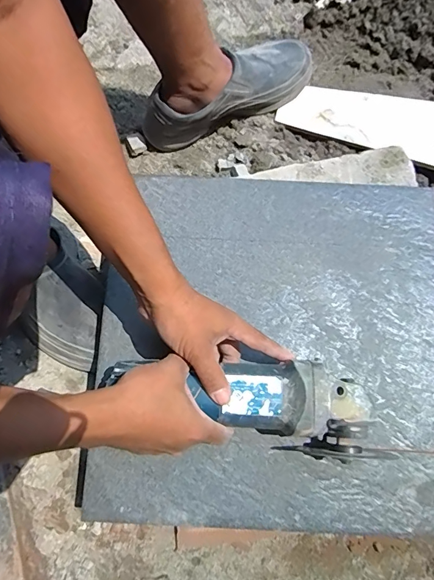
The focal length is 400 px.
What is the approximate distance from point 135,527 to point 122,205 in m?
0.38

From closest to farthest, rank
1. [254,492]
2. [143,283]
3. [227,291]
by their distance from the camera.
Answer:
[143,283] → [254,492] → [227,291]

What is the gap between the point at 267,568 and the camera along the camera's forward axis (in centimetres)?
47.0

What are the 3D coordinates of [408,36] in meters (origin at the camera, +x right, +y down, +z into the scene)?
(0.305, -0.401, 0.654)

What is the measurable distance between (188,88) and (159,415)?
0.42m

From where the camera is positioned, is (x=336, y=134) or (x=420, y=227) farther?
(x=336, y=134)

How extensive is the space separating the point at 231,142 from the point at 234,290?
0.905ft

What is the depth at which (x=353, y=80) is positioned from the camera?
2.159ft

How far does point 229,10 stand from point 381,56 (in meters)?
0.27

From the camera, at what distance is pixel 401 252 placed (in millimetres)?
487

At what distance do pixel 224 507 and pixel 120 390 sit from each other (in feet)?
0.62

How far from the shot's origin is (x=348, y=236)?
0.49 metres

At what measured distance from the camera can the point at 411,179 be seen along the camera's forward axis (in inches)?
20.76

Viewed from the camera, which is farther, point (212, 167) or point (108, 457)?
point (212, 167)

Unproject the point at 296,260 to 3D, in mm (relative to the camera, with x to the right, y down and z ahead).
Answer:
(95, -35, 480)

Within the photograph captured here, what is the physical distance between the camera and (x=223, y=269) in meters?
0.48

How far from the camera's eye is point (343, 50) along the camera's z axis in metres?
0.67

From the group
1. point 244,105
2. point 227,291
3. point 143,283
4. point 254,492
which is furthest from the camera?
point 244,105

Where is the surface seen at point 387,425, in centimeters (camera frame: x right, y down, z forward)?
(18.7, 14.8, 43.5)

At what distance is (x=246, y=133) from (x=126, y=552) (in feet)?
1.94

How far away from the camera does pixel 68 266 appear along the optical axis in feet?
1.65

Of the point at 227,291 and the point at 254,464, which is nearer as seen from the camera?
the point at 254,464

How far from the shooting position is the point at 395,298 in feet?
1.54
